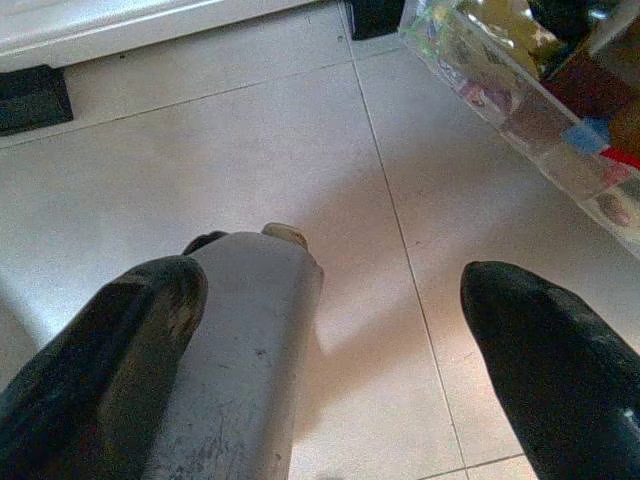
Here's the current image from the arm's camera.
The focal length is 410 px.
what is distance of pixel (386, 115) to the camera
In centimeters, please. about 54.8 centimeters
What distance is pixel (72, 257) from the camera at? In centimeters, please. about 58.1 centimeters
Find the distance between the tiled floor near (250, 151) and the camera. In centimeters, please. about 56.4 centimeters
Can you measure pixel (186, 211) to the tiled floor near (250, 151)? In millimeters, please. about 123 millimeters
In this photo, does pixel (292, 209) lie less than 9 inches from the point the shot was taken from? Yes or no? no
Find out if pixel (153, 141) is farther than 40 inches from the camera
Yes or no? no
